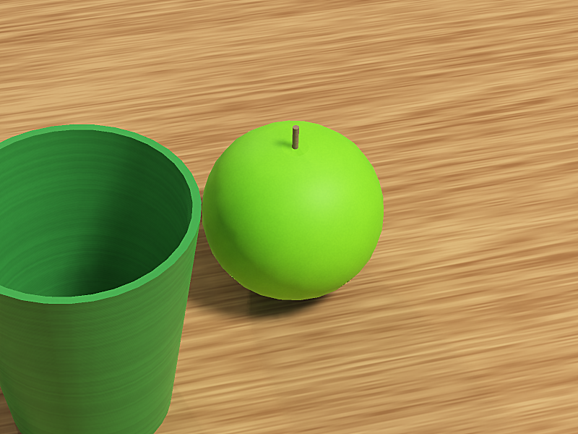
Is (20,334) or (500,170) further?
(500,170)

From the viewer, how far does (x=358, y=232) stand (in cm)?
57.1

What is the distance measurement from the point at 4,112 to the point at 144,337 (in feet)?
0.740

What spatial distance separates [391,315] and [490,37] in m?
0.199

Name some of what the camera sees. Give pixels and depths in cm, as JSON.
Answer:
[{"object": "cup", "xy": [88, 243], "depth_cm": 55.8}]

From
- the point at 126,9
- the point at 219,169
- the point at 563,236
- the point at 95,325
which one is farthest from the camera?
the point at 126,9

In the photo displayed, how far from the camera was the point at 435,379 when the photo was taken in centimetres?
57.7

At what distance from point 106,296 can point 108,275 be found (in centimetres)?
9.8

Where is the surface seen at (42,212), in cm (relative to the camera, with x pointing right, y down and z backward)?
(-9.1, -0.2, -54.4)

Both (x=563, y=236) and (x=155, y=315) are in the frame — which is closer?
(x=155, y=315)

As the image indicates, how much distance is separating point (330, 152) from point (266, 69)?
0.153m

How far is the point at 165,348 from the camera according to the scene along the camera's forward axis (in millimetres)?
517

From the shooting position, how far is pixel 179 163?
51.6 centimetres

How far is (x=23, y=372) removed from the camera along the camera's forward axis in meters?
0.505

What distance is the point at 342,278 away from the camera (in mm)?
580

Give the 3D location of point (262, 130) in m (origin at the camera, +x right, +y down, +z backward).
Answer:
(-0.010, -0.034, -0.585)

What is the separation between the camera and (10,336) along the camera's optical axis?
0.489 m

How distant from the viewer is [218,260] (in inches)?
23.16
